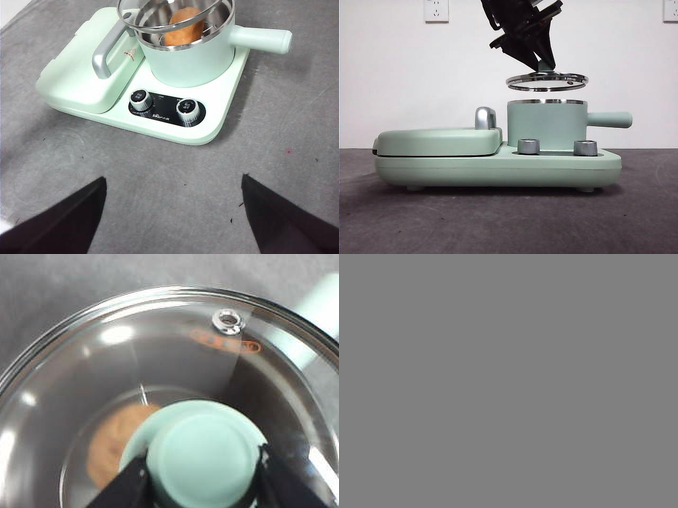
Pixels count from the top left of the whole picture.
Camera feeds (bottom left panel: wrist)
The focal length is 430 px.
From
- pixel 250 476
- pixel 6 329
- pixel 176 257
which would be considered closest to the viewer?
pixel 250 476

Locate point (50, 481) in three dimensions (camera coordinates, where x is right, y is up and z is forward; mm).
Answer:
(-46, -38, 173)

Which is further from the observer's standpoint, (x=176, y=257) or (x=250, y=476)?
(x=176, y=257)

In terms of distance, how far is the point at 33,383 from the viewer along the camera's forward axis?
16.7 cm

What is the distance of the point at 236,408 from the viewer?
18.4cm

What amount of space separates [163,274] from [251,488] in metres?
0.31

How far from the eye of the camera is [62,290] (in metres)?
0.38

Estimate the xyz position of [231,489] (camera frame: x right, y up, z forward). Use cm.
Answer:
(1.5, -2.7, 10.8)

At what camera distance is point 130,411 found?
7.29 inches

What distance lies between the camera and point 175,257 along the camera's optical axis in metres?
0.39

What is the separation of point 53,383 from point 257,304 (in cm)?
8.9

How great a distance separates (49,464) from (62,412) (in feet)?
0.07

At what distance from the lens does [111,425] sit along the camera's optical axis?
18.4cm

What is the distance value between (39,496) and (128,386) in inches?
2.11

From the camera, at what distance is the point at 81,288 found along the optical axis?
1.245 feet

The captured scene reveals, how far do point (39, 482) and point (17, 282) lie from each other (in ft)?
0.84

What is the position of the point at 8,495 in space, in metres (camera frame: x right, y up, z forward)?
(-0.057, -0.041, 0.161)

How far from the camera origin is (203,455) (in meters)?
0.11

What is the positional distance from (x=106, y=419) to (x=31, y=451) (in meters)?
0.03

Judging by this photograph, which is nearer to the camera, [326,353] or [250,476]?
[250,476]

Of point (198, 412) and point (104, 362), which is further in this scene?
point (104, 362)

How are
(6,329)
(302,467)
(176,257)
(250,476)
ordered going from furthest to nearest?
(176,257), (6,329), (302,467), (250,476)

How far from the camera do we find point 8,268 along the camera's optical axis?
15.13 inches
